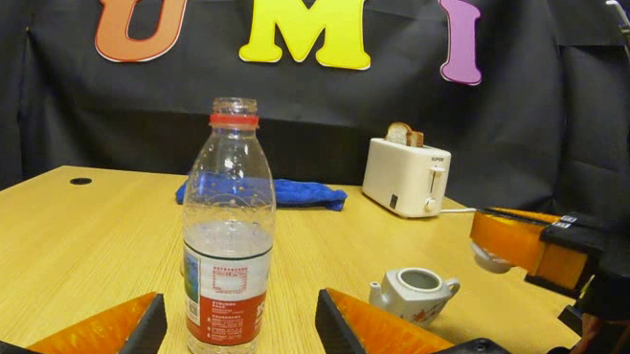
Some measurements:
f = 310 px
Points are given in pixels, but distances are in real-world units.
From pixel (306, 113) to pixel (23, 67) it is 83.2cm.
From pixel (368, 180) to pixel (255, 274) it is 55.9cm.
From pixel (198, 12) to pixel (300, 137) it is 44.7cm.
